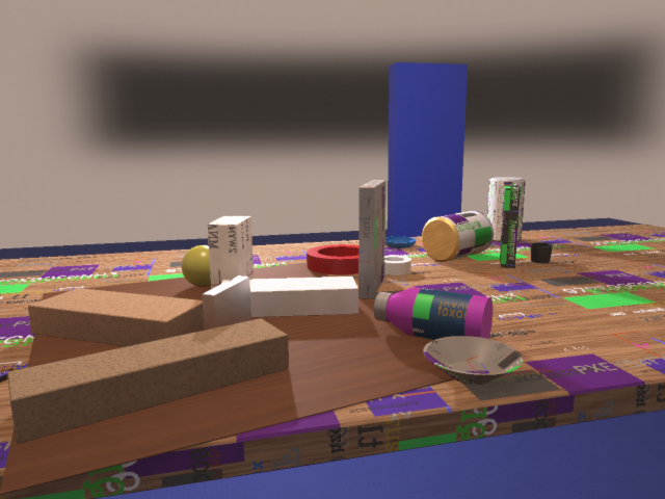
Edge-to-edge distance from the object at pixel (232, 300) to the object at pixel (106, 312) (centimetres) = 3
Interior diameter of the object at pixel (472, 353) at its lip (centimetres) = 7
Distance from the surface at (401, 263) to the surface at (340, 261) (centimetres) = 9
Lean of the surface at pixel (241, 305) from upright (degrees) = 0
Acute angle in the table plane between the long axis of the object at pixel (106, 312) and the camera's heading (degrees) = 72
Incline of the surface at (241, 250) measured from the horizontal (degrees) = 90
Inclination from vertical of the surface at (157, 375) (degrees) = 0
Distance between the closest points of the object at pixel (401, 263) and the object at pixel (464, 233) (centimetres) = 7
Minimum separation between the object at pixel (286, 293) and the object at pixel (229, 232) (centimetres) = 1
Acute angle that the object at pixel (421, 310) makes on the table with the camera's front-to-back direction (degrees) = 61
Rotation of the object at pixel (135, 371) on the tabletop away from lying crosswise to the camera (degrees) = 33
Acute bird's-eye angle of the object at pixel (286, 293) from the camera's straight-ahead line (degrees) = 85
